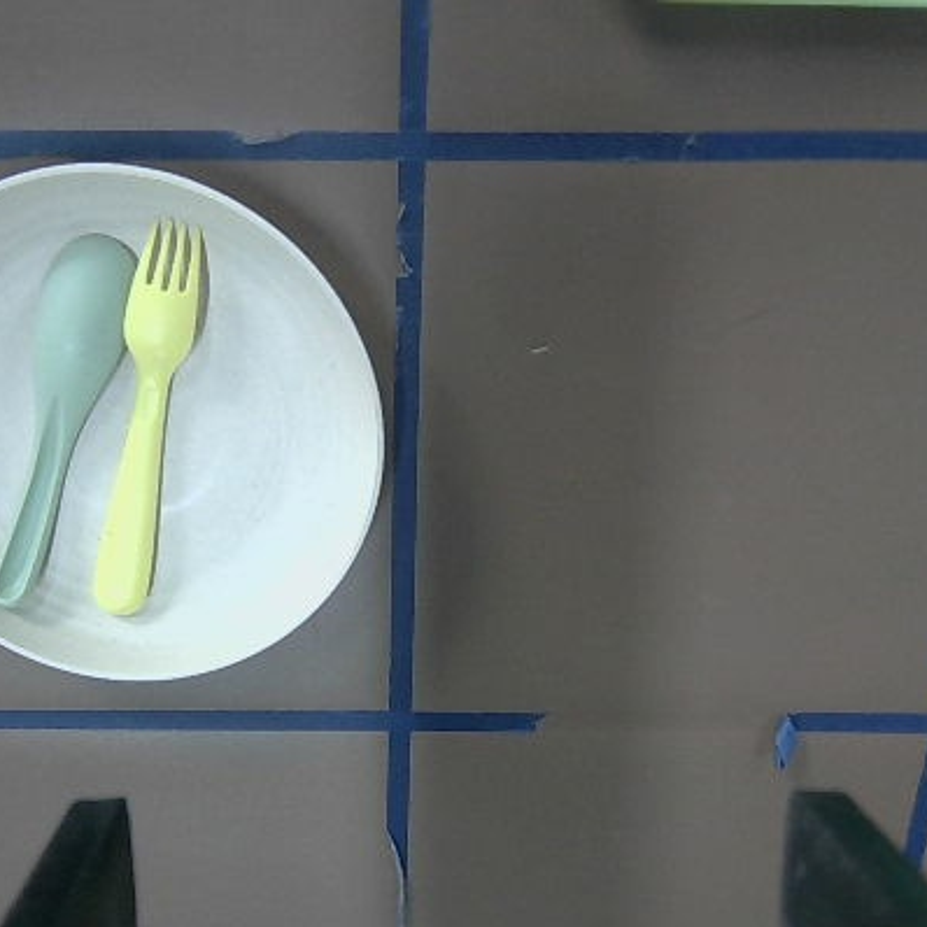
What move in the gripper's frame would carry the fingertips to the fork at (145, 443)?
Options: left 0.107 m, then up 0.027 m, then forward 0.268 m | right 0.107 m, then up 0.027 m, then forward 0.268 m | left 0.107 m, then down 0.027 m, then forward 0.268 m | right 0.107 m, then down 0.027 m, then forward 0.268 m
left 0.107 m, then up 0.027 m, then forward 0.268 m
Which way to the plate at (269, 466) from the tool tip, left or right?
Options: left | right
left
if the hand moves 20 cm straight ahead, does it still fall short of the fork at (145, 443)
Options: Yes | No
Yes
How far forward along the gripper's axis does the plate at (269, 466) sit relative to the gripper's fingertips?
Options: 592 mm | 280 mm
280 mm
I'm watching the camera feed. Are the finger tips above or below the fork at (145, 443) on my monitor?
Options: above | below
below
